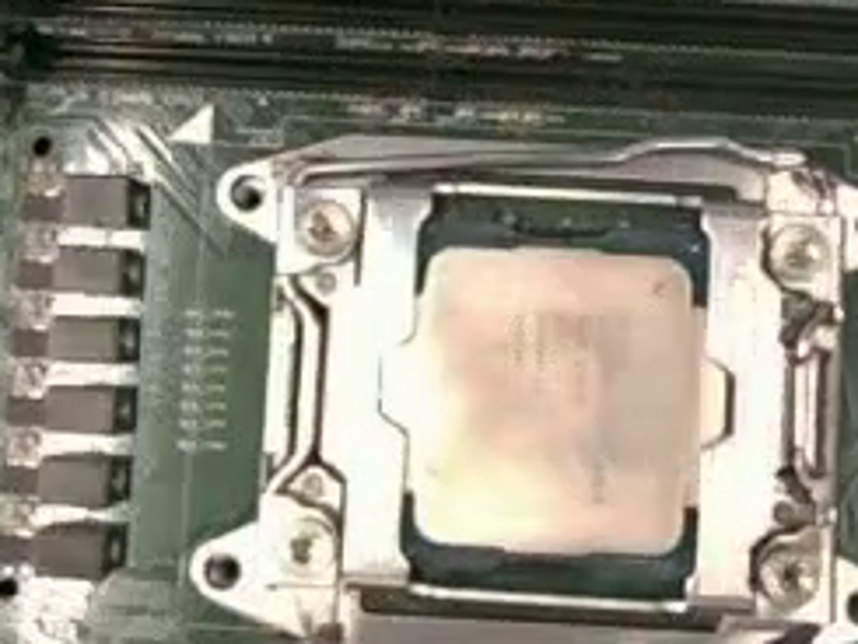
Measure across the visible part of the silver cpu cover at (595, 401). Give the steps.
True size ≈ 8.2 cm
Opposite edges: (272, 392), (836, 408)
Size in the image = √((836 - 272)² + (408 - 392)²) = 564 px
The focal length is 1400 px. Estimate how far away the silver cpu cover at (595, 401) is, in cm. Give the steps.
Depth = focal length × true size / size in the image = 1400 × 8.2 / 564 = 20.4 cm
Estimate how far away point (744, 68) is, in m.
0.209
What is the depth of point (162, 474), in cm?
20.5
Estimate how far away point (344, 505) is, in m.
0.200
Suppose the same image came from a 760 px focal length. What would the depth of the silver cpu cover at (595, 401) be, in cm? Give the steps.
Depth = focal length × true size / size in the image = 760 × 8.2 / 564 = 11.0 cm
